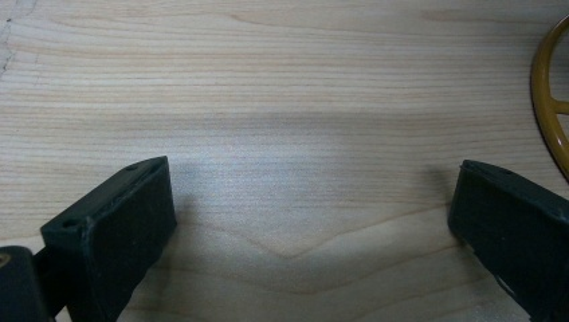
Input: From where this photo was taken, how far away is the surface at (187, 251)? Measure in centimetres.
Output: The surface at (187, 251) sits about 9.4 centimetres away.
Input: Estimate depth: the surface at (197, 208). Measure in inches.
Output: It's about 3.9 inches away.
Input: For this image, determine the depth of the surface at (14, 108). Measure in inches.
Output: 5.1 inches from the camera.
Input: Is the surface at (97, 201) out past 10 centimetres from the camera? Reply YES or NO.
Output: NO.
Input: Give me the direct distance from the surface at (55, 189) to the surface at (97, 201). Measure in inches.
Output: Around 2.6 inches.
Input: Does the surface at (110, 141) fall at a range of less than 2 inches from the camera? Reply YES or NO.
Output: NO.
